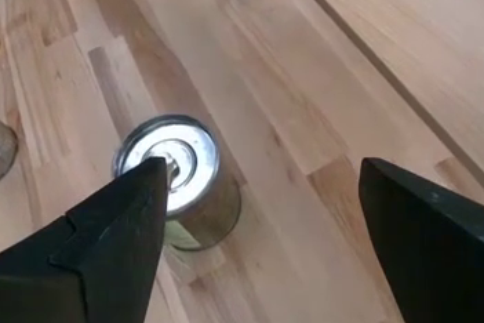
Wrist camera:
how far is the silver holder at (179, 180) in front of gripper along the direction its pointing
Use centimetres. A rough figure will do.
About 16 cm along the axis.
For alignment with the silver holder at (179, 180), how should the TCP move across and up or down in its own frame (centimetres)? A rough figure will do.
It's 4 cm to the left and 10 cm down in the gripper's frame.
